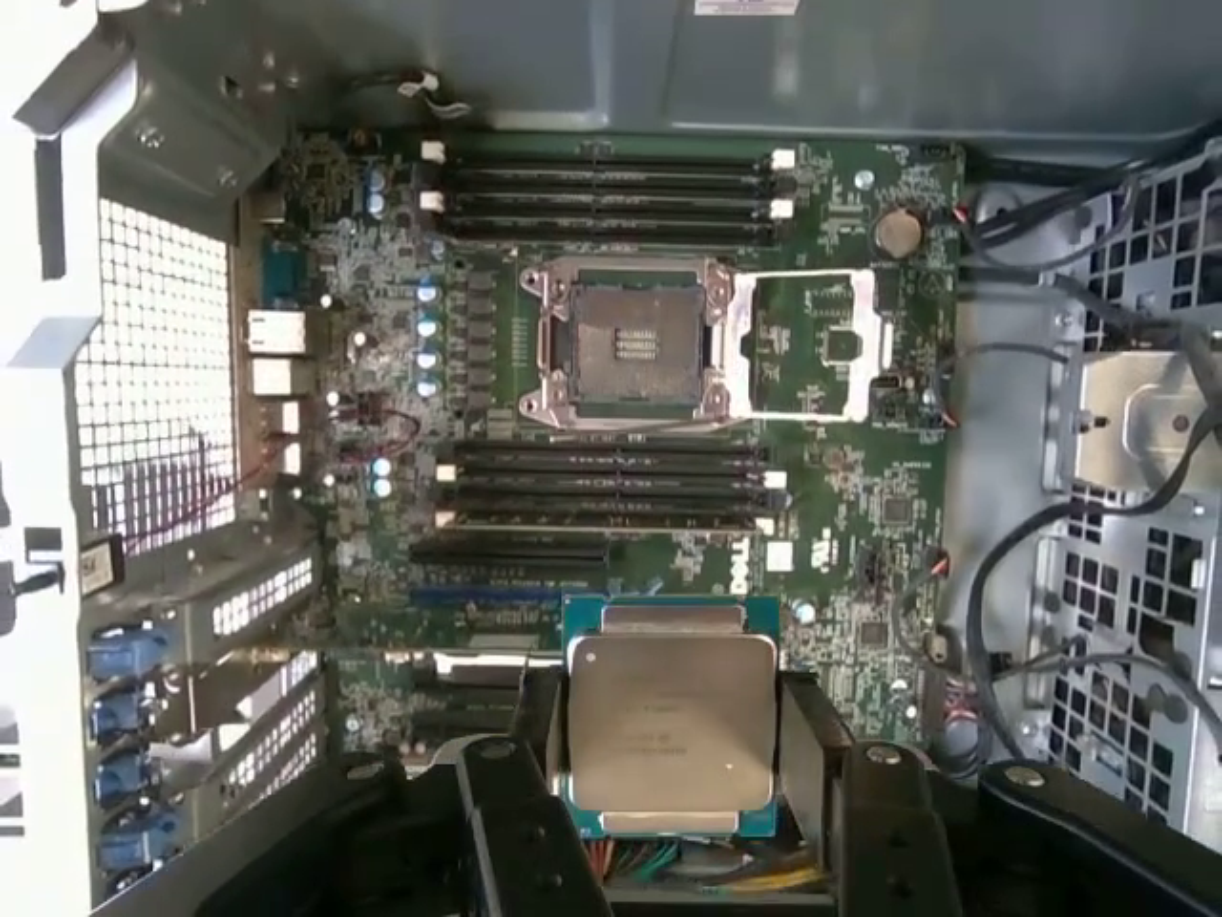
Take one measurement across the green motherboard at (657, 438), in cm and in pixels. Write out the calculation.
Real span ≈ 28.7 cm
Opposite edges: (314, 438), (944, 438)
Apparent span = 944 - 314 = 630 px
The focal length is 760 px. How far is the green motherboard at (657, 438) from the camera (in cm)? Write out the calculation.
Distance from the camera = focal length * real span / apparent span = 760 * 28.7 / 630 = 34.6 cm
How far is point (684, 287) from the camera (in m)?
0.334
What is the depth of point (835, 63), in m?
0.264
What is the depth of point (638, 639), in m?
0.155
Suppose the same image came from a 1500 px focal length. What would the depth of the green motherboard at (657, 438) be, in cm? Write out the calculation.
Distance from the camera = focal length * real span / apparent span = 1500 * 28.7 / 630 = 68.3 cm
